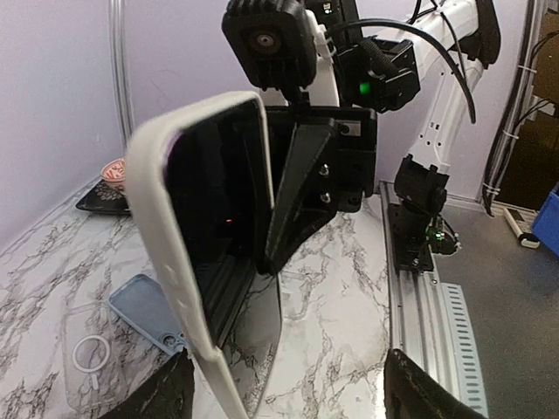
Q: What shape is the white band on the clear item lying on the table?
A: It is a round ring.
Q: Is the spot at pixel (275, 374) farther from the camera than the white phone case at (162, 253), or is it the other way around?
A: The spot at pixel (275, 374) sits farther back.
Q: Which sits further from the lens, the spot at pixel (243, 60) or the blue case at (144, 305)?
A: The blue case at (144, 305) is more distant.
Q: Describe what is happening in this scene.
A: A robot arm with a black gripper is holding a white-edged object upright over a white marbled surface. A blue case and a clear item lie flat nearby, and a small reddish bowl sits on something black further back. The tips of two dark gripper fingers show at the bottom of the view.
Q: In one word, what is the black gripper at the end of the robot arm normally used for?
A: Grasping
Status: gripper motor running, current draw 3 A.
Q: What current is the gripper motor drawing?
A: The gripper motor is drawing 3 A.
